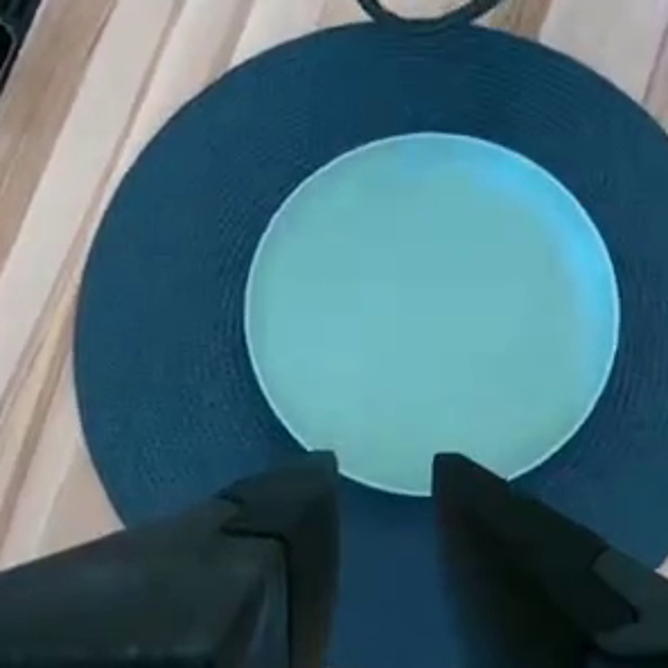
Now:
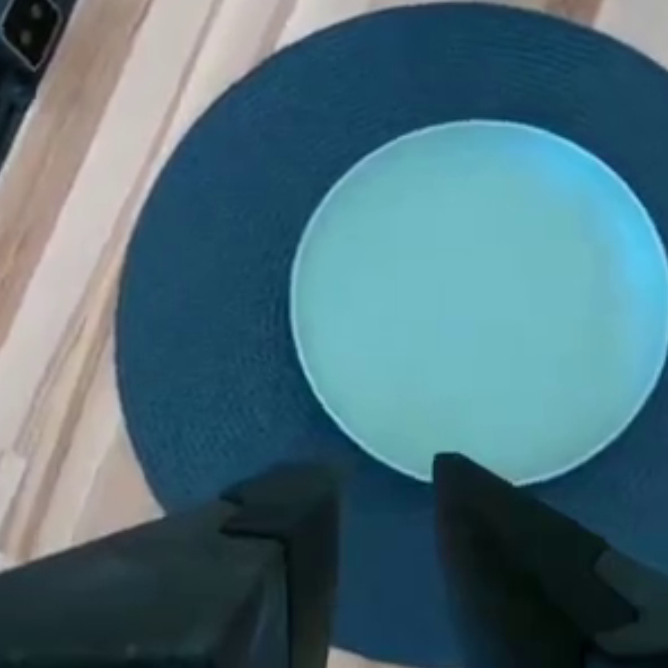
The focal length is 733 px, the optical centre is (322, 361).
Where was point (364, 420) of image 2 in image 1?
[321, 431]
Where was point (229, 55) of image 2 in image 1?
[181, 75]
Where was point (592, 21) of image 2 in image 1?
[536, 34]
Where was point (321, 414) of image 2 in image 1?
[277, 426]
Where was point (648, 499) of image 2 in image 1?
[603, 501]
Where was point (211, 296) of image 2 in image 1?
[168, 312]
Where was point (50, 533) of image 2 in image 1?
[12, 554]
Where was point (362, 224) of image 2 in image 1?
[315, 237]
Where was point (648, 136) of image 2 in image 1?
[593, 145]
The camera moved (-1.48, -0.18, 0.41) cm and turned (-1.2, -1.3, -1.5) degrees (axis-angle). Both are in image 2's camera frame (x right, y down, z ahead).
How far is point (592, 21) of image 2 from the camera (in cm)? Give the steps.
Same point in image 1: (536, 34)
Lens distortion: small
Corrected for the turn = (536, 34) rotated by (1.2, 1.3, 1.5) degrees = (565, 19)
Shift in x = 565 - 592 = -27 px
Pixels from centre = 565 - 322 = 243 px
Depth = (focal length * move right - pixels from centre * move ahead) / shift = (733 * (-1.48) - 243 * 0.41) / (-27) = (-1084.84 - 99.63) / (-27) = -1184.47 / (-27) = 43.9 cm
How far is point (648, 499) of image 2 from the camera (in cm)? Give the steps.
Same point in image 1: (603, 501)
Lens distortion: small
Corrected for the turn = (603, 501) rotated by (1.2, 1.3, 1.5) degrees = (618, 494)
Shift in x = 618 - 648 = -30 px
Pixels from centre = 618 - 322 = 296 px
Depth = (focal length * move right - pixels from centre * move ahead) / shift = (733 * (-1.48) - 296 * 0.41) / (-30) = (-1084.84 - 121.36) / (-30) = -1206.2 / (-30) = 40.2 cm
